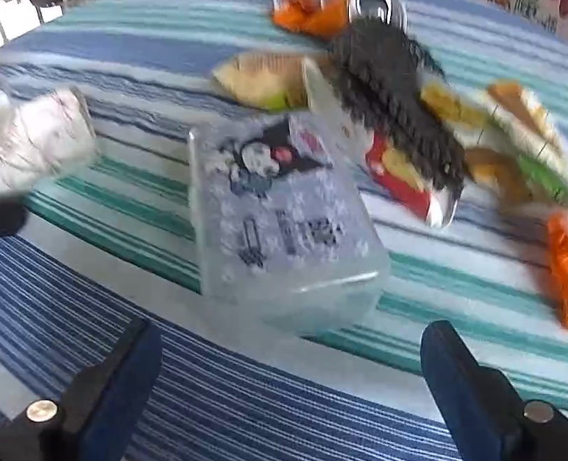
nearer of the spot at x=284, y=257 and the spot at x=548, y=89 - The spot at x=284, y=257.
camera range to the spot at x=266, y=32 - 0.302 m.
far object the spot at x=319, y=337 vs the spot at x=396, y=450 - The spot at x=319, y=337.
the spot at x=225, y=409 z-depth - 0.132 m.
camera-to-spot at x=430, y=250 distance - 0.170 m.
